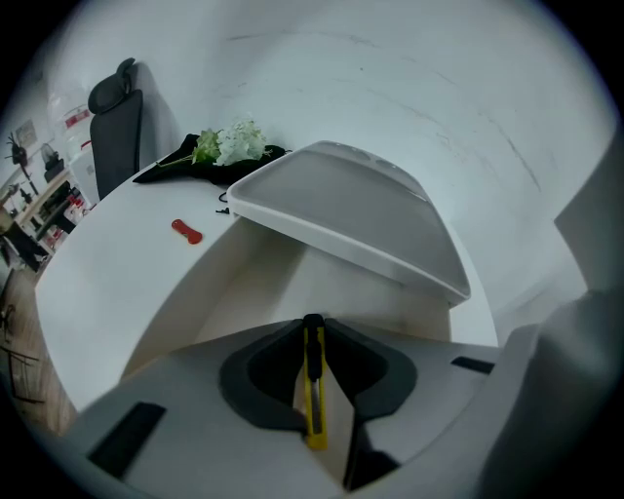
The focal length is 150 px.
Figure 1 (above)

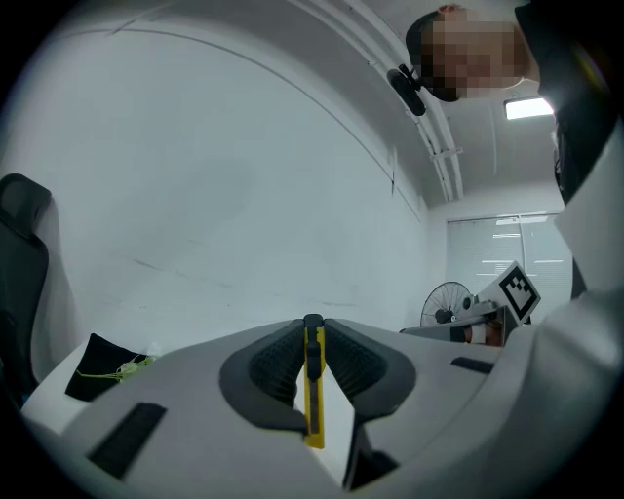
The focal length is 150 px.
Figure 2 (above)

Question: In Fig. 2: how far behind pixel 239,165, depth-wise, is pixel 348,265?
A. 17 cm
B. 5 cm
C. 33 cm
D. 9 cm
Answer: C

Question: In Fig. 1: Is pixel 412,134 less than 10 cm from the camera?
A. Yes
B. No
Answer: B

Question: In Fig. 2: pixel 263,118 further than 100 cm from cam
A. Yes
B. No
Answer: B

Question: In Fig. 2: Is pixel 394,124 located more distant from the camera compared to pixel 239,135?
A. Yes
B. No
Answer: A

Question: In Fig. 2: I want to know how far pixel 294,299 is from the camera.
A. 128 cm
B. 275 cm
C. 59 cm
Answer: C

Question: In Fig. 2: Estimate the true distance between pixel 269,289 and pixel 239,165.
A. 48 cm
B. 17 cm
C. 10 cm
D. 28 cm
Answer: A

